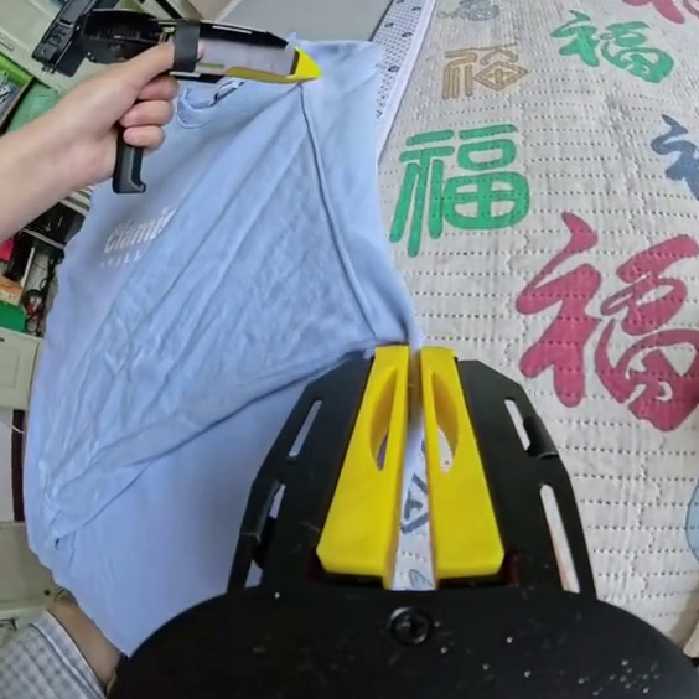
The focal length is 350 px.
Input: How much deeper does pixel column 492, row 82 sit in the image than pixel column 632, row 524?
A. 0.05 m B. 0.09 m
Output: B.
Input: I'd like the distance from the camera to pixel column 656, row 363.
A. 0.14 m B. 0.19 m
Output: A.
Input: what is distance of pixel column 242, row 153 to the camera
A. 0.29 m B. 0.50 m
Output: A.
Input: Camera-to-pixel column 635, row 332 range?
A. 0.23 m B. 0.09 m C. 0.15 m
Output: C.
Input: Please tell me the depth of pixel column 643, row 125 as seen from the camera.
A. 0.16 m B. 0.32 m
Output: A.
Input: What's the range from the camera to pixel column 492, row 141?
A. 0.44 m B. 0.21 m
Output: B.
